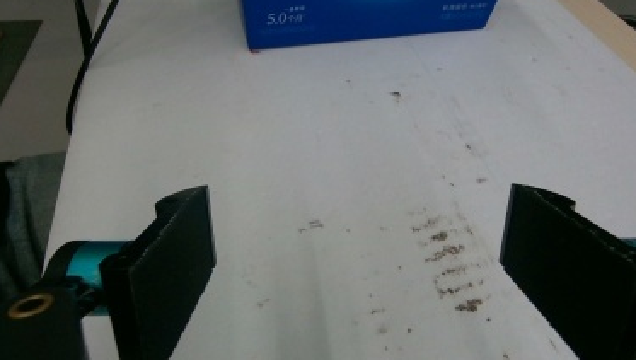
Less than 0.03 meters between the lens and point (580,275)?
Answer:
No
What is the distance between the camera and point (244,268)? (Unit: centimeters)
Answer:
Around 22.3 centimeters
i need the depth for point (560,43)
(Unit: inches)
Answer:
Around 15.0 inches
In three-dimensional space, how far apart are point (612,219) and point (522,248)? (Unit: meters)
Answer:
Around 0.224 meters
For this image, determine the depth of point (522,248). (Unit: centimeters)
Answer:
Around 9.3 centimeters
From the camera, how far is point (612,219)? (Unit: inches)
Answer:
Around 10.1 inches
